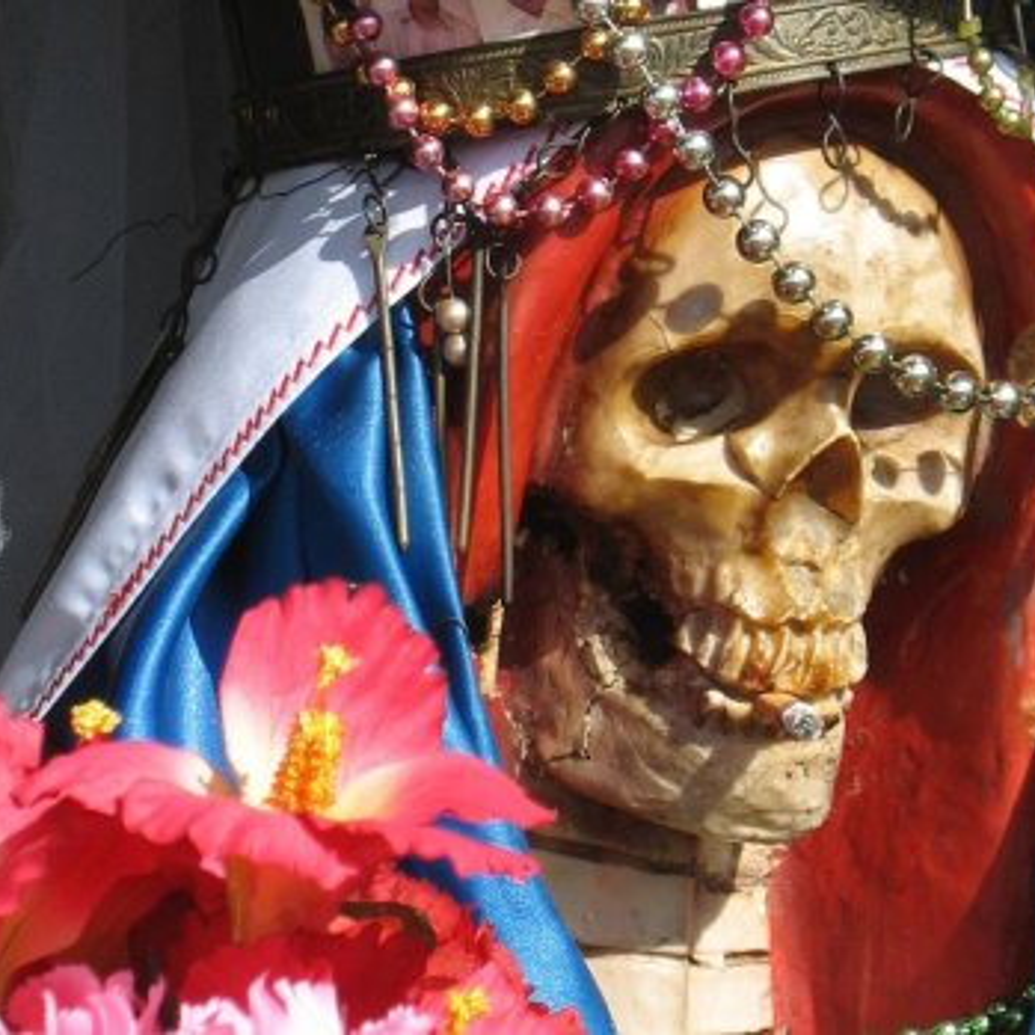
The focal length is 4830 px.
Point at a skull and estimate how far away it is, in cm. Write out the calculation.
Location: (739, 502)
Endpoints: (633, 811), (858, 146)
Apparent size = sqrt((858 - 633)**2 + (811 - 146)**2) = 702 px
True size ~ 16.0 cm
Depth = focal length * true size / apparent size = 4830 * 16.0 / 702 = 110.1 cm
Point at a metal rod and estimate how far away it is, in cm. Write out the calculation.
Location: (505, 431)
Endpoints: (505, 253), (508, 603)
Apparent size = sqrt((508 - 505)**2 + (603 - 253)**2) = 350 px
True size ~ 7.8 cm
Depth = focal length * true size / apparent size = 4830 * 7.8 / 350 = 107.6 cm
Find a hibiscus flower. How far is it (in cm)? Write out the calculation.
Location: (312, 763)
Endpoints: (34, 793), (502, 775)
Apparent size = sqrt((502 - 34)**2 + (793 - 775)**2) = 468 px
True size ~ 8.2 cm
Depth = focal length * true size / apparent size = 4830 * 8.2 / 468 = 84.6 cm
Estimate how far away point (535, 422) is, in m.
1.10
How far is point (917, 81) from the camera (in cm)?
109.7
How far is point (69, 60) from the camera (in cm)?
115.4
